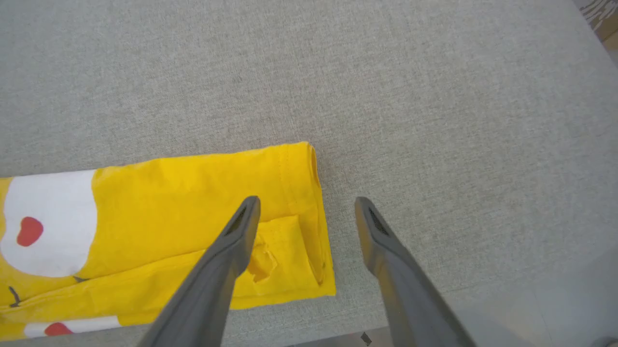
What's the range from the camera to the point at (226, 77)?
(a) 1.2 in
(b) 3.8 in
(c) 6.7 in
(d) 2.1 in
(c)

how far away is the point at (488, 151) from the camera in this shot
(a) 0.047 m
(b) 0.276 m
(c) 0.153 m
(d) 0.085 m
(c)

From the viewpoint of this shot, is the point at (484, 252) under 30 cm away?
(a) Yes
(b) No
(a)

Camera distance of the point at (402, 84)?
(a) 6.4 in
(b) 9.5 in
(a)

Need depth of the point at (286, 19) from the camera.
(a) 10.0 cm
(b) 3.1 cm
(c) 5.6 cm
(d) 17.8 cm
(d)

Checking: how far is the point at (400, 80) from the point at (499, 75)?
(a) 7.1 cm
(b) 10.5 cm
(a)

